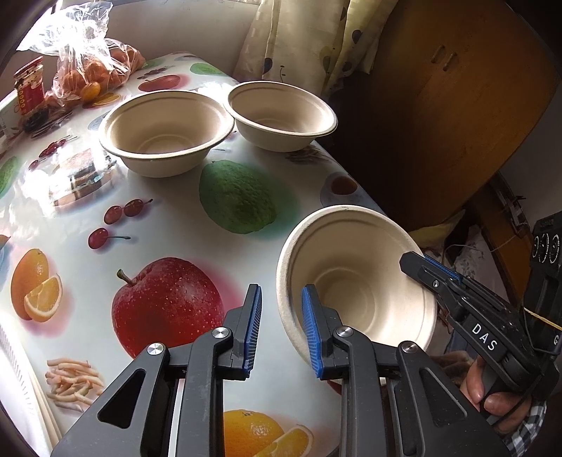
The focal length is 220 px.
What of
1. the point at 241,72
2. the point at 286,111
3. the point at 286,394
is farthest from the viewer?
the point at 241,72

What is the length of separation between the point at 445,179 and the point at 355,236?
0.750 m

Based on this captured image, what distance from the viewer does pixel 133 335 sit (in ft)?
0.362

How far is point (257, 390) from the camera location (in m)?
0.119

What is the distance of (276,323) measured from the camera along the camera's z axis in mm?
149

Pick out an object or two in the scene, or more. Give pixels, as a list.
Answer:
- curtain (302, 39)

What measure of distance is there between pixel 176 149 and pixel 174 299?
0.157 m

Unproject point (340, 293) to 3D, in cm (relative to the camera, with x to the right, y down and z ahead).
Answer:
(5.2, 4.8, 17.4)

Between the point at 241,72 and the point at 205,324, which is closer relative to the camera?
the point at 205,324

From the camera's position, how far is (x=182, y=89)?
0.277 m

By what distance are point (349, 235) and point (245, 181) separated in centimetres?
11.3

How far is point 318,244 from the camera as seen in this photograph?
0.158 meters

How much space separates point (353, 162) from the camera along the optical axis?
88.8 centimetres

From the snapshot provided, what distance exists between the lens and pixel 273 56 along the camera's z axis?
37.3cm

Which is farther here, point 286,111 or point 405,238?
point 286,111

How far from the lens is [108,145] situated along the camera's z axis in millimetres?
117

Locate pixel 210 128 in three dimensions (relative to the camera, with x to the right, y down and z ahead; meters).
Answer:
(-0.072, -0.112, 0.197)

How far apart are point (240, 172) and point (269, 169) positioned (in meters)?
0.033
